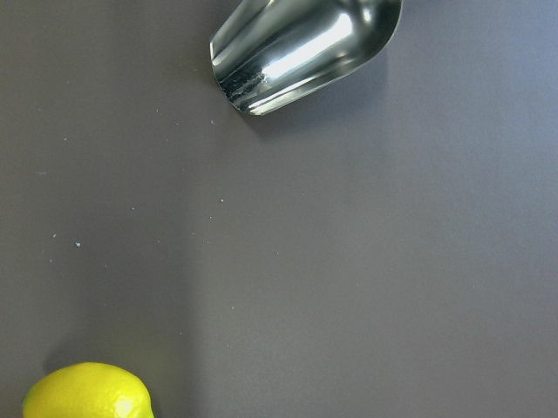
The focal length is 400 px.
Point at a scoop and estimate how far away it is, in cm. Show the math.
Position in the image: (296, 48)
Edges: (210, 57), (372, 57)
Apparent size = 372 - 210 = 162 px
True size ~ 12.0 cm
Depth = focal length * true size / apparent size = 400 * 12.0 / 162 = 29.6 cm
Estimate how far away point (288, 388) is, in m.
0.327
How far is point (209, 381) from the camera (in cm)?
32.5
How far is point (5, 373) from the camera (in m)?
0.318
